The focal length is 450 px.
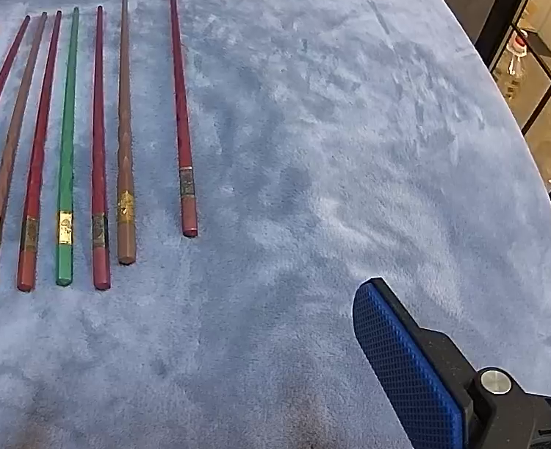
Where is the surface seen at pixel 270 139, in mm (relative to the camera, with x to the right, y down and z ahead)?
(-2, -49, 265)

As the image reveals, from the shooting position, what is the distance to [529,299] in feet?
0.79

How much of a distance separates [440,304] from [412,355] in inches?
5.88

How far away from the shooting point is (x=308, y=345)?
0.21m

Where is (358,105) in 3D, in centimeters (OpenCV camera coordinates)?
(5.7, -7.7, 29.5)

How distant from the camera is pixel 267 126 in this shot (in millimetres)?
270

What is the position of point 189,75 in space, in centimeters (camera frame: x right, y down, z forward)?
(-5.5, -9.8, 28.5)

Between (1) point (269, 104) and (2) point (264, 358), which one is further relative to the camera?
(1) point (269, 104)

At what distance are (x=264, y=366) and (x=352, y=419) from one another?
4.8 cm

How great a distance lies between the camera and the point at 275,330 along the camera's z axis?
8.16 inches

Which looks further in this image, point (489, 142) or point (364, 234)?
point (489, 142)

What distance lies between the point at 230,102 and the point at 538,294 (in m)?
0.23

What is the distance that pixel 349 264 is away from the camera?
9.10 inches

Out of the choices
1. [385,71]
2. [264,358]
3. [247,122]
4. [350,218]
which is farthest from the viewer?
[385,71]

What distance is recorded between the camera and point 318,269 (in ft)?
0.74

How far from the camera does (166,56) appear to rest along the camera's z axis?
0.29 metres

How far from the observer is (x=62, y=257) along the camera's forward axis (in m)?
0.20

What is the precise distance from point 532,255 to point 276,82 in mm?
204

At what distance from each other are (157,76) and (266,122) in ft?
0.26

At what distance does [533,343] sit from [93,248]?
0.25 meters

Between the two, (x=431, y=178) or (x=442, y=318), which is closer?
(x=442, y=318)

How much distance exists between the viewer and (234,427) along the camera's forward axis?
0.18 meters

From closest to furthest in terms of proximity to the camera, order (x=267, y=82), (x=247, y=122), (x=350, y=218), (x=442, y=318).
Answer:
1. (x=442, y=318)
2. (x=350, y=218)
3. (x=247, y=122)
4. (x=267, y=82)
